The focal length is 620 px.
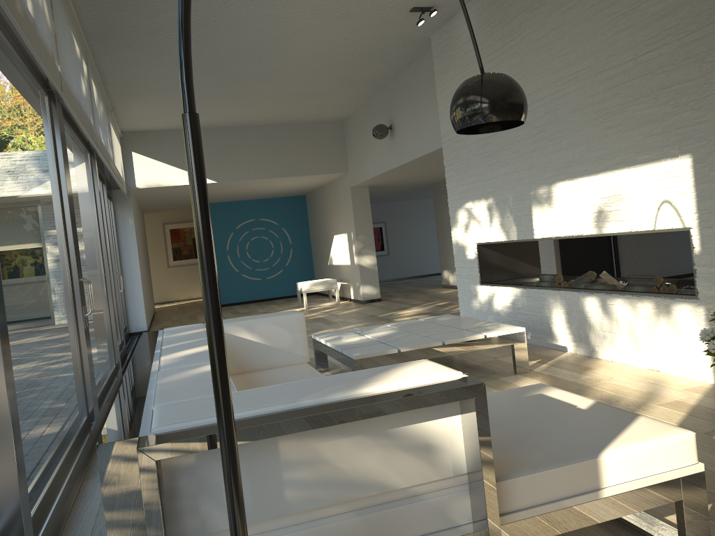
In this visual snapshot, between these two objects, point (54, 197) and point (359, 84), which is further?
point (359, 84)

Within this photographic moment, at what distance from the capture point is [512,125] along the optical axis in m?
2.37

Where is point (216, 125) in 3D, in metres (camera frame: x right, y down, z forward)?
(-2.18, -2.06, 9.53)

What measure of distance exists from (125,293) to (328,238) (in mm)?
4141

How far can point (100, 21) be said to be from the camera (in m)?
5.10

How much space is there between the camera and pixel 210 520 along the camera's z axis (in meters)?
1.34

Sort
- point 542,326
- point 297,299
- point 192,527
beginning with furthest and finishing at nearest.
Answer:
point 297,299 → point 542,326 → point 192,527

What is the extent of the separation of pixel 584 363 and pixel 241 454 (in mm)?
3454

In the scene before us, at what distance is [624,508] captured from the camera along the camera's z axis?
165 cm

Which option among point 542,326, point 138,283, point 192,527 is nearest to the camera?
point 192,527

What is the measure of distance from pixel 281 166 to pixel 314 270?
4.02 meters

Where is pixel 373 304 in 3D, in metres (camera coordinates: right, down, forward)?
(0.25, 0.72, 10.03)

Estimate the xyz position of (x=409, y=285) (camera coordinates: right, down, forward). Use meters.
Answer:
(1.13, 0.54, 13.39)

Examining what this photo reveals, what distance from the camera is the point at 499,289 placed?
221 inches

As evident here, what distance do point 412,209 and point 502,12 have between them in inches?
410

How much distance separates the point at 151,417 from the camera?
148 cm

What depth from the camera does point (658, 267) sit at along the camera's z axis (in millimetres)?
8750

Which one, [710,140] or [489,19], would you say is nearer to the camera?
[710,140]

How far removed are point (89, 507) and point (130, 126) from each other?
728 centimetres

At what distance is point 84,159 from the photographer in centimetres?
507

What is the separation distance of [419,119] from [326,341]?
3656 mm

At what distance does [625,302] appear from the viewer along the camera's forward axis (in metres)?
4.06

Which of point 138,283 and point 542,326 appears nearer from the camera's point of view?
point 542,326
